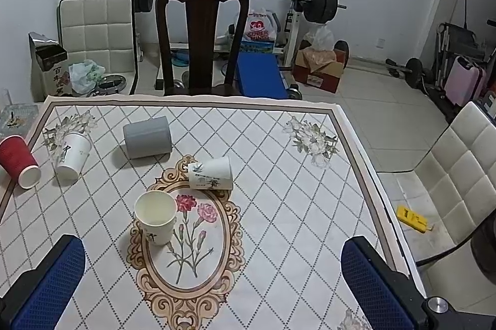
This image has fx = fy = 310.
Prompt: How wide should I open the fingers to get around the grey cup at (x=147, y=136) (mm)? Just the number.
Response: 98

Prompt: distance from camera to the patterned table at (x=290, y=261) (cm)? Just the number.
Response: 52.7

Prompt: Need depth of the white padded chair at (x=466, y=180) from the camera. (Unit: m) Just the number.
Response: 0.831

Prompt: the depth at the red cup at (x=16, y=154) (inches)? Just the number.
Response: 22.7

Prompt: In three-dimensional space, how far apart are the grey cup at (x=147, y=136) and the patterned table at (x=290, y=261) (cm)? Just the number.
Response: 38.0

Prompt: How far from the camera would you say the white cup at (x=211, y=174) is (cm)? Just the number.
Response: 59.7

